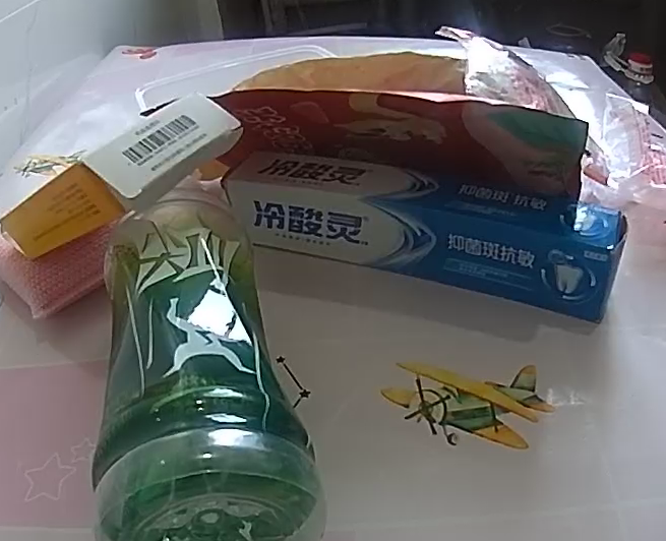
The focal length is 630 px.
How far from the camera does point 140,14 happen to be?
958mm

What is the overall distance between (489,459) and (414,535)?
0.150ft

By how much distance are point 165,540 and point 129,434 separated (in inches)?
1.37

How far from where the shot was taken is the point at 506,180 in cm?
30.4

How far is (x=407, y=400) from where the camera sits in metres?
0.263

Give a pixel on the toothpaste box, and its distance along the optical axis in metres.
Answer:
[431,234], 0.308 metres

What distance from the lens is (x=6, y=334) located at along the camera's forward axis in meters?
0.334

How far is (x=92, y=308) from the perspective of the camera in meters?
0.337

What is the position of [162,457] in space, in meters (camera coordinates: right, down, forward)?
(-0.050, 0.053, 0.172)

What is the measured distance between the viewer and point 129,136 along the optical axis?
0.864 ft

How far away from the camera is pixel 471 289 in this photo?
0.317 m

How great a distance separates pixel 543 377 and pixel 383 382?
72 millimetres

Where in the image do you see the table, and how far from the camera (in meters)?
[665,493], 0.211 meters

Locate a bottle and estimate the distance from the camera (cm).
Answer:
(197, 381), 19.3 cm

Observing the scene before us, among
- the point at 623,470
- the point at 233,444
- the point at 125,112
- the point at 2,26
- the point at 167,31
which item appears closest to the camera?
the point at 233,444

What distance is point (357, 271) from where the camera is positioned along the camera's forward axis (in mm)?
335

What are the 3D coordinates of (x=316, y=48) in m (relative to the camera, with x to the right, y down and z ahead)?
(-0.015, -0.226, 0.604)

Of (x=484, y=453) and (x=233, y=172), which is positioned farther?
(x=233, y=172)

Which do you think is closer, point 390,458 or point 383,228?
point 390,458

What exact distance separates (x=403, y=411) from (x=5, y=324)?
244 mm
